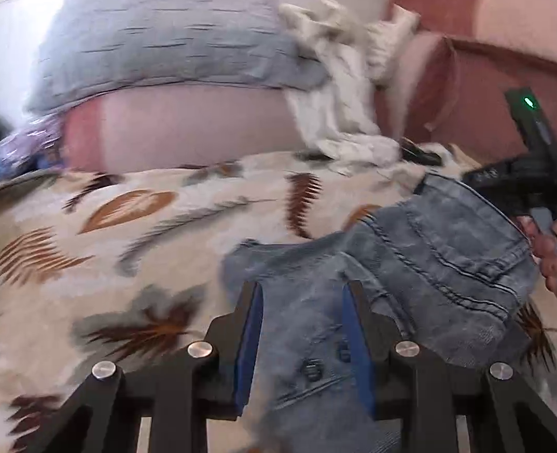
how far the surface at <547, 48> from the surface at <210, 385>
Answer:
83.1 cm
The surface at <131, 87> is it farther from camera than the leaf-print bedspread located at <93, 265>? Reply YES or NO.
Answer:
YES
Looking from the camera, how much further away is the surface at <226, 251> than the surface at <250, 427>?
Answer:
19.2 cm
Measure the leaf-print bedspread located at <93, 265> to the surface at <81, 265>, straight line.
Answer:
1.8 cm
